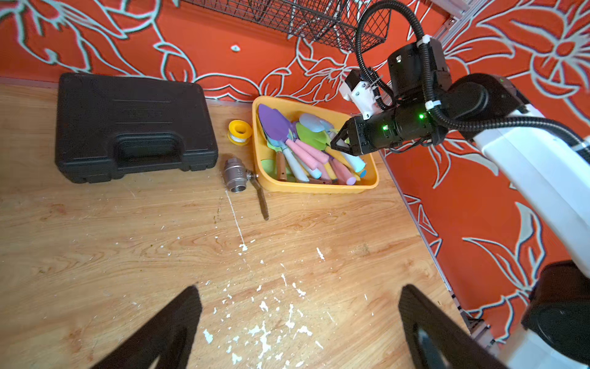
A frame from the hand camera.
> Hey, is the black tool case at <134, 124> within 70 cm of your fingertips right now?
yes
> What lateral offset separates the metal valve at <236, 174> from the gripper's fingertips? Measure in centimeters.
left 13.0 cm
> how far in front of the tool tip is the metal valve at <236, 174>, along the approach
Measure in centimeters.
33.0 cm
